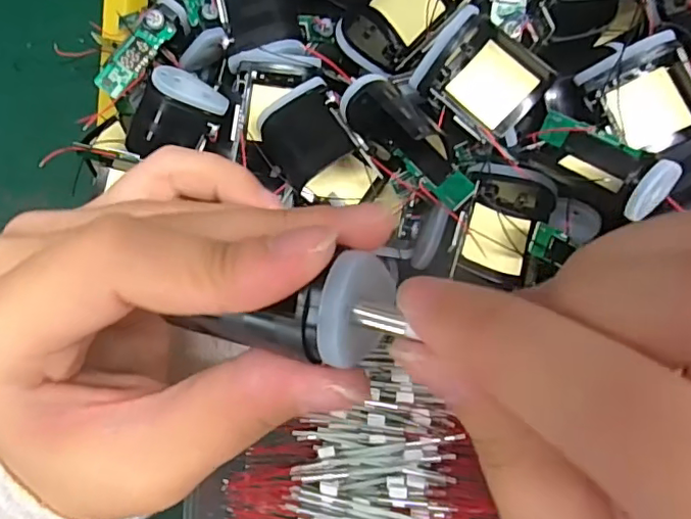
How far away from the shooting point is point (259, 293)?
3.92 inches

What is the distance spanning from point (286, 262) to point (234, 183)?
0.157ft

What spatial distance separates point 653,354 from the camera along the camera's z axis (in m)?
0.08

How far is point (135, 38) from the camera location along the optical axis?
242 millimetres

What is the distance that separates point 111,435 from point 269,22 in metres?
0.20

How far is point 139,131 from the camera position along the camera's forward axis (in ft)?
0.84

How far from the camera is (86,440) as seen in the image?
0.386 feet

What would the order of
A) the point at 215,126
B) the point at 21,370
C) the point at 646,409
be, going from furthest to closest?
the point at 215,126 → the point at 21,370 → the point at 646,409

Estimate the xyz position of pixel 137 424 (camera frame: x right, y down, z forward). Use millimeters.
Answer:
(-44, 34, 119)

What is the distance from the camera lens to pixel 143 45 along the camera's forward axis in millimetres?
244

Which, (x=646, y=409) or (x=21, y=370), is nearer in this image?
(x=646, y=409)

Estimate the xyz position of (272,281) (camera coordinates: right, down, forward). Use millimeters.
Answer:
(-13, 4, 99)

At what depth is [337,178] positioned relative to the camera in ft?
0.86

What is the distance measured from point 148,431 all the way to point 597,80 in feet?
0.67

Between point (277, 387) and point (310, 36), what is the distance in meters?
0.20

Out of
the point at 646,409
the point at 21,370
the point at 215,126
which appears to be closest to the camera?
the point at 646,409

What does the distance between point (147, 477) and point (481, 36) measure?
19.4 cm

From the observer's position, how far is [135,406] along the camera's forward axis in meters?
0.12

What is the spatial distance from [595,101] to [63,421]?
0.22 m

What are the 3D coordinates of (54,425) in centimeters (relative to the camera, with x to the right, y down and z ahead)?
(-5.9, 3.3, 11.3)

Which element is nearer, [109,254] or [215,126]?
[109,254]

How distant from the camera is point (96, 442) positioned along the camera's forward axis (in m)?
0.12
